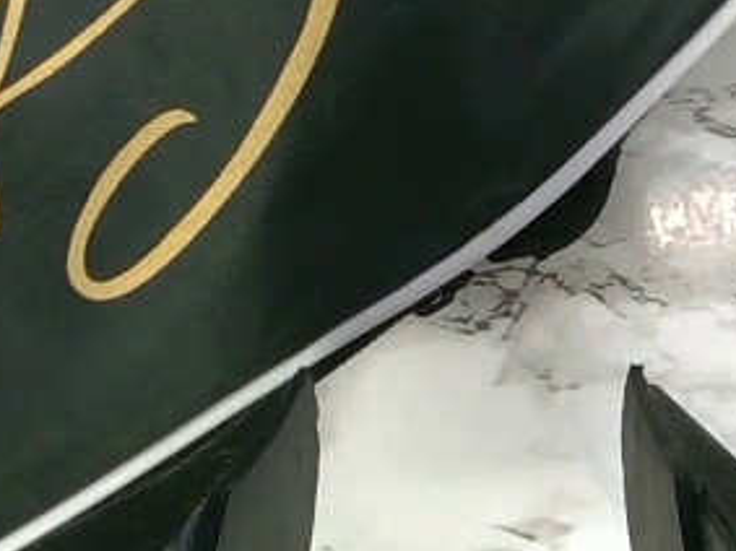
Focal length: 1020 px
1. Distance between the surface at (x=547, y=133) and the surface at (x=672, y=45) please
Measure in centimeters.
2.2 cm
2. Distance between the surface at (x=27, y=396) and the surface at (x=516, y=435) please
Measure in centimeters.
8.9 cm
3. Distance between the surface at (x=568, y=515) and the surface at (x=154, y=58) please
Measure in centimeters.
12.0 cm
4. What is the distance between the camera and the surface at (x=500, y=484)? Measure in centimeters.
20.4 cm
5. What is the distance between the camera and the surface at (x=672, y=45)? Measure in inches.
5.6 in
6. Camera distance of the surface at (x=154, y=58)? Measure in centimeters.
15.0 cm
